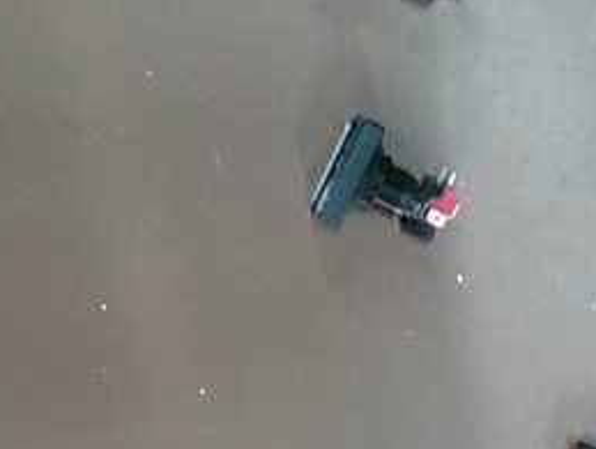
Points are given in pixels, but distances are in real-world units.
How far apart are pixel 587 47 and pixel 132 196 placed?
0.232 m

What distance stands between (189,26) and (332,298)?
15.0 cm

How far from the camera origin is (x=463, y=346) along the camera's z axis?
17.29 inches

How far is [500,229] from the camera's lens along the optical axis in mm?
431

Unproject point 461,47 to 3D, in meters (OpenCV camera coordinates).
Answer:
(0.077, -0.082, 0.425)

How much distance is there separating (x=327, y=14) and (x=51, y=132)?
0.152 metres

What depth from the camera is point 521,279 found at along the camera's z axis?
0.431 meters

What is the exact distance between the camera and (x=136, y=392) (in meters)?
0.470

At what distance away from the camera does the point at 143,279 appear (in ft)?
1.517

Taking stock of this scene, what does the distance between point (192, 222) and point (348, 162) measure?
0.311ft

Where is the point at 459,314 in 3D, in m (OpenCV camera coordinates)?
(0.080, 0.045, 0.438)

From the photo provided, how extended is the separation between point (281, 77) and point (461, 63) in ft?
0.281

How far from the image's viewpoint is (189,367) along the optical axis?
18.24 inches

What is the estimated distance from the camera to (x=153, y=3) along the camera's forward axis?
447 millimetres

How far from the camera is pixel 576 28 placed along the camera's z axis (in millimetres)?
416

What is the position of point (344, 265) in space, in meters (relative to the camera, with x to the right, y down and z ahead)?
(0.023, 0.021, 0.445)

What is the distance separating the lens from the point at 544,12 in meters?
0.418

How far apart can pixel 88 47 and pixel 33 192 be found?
0.079 meters

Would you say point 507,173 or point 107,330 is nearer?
point 507,173
